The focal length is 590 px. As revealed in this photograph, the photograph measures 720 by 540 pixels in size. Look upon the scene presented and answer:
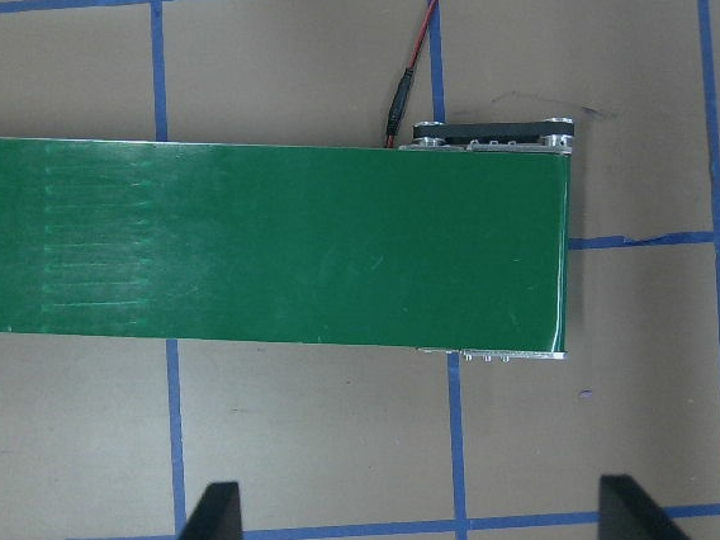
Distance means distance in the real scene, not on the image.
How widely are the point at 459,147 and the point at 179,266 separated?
9.24 inches

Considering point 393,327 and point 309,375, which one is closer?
point 393,327

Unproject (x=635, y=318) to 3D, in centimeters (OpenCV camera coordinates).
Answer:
(24.2, 4.3, 50.8)

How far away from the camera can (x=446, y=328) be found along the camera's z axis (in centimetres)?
44.5

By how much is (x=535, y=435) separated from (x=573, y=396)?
4.8 centimetres

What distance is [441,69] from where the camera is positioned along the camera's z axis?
1.680 ft

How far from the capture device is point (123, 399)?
1.709ft

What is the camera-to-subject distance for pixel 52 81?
522mm

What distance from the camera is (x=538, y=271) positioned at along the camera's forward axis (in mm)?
445

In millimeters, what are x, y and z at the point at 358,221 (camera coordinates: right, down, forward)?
(-1, -37, 448)

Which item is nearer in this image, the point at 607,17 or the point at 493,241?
the point at 493,241

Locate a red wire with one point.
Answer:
(418, 45)

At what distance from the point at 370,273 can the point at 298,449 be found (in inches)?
7.11

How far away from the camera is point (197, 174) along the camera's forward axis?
0.452m

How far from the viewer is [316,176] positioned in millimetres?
449

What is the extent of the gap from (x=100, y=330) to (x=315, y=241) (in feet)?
0.582

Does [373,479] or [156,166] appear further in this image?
[373,479]

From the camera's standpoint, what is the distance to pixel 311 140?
1.690 feet
